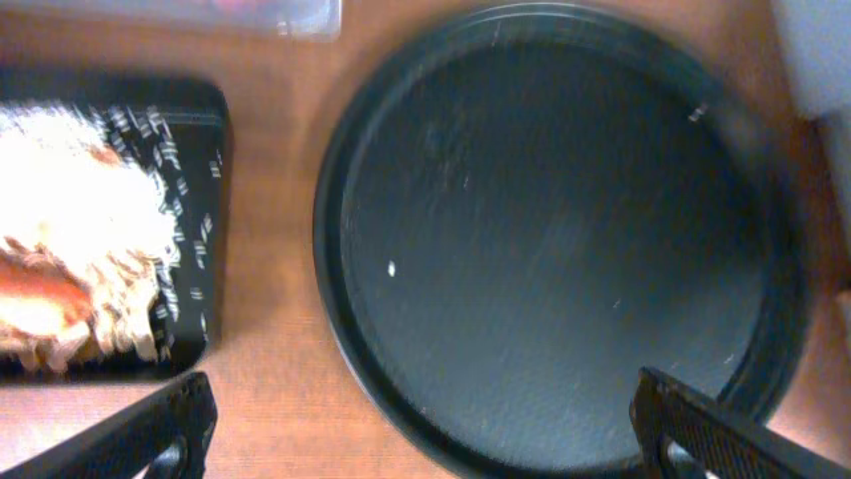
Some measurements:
Input: I'd like to know the vertical offset, gripper frame, from my fingers' line to the shallow black tray @ (134, 100).
Output: up 29 mm
Input: What's the lateral misalignment of the shallow black tray @ (134, 100) relative to the jaws?
Output: left 200 mm
Input: How much farther forward along the gripper's pointing direction is the shallow black tray @ (134, 100) than the fingertips?
Output: around 234 mm
